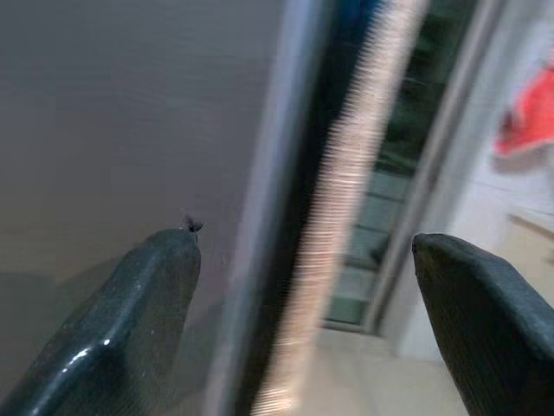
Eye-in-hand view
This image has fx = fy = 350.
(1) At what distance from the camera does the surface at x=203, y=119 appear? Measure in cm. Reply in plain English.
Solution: 10.2 cm from the camera.
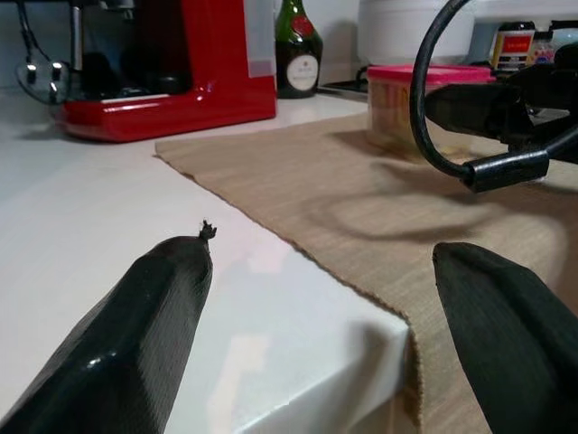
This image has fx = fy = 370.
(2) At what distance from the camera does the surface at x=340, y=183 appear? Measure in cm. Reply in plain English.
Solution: 23.8 cm from the camera.
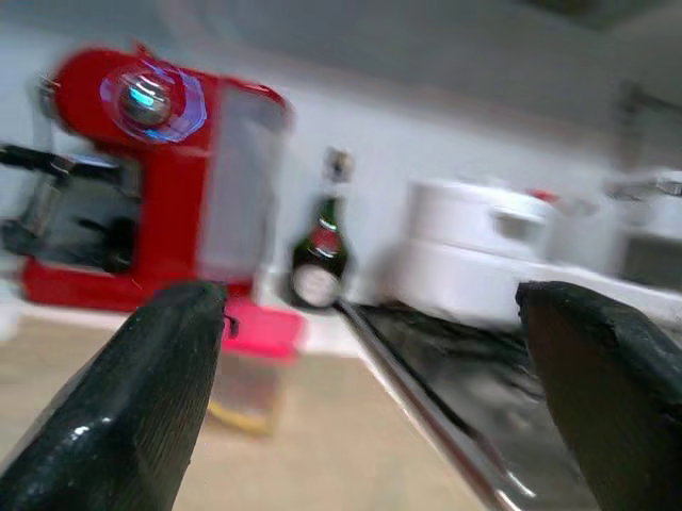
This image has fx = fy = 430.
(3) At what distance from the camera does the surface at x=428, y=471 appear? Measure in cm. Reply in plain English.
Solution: 27.5 cm from the camera.
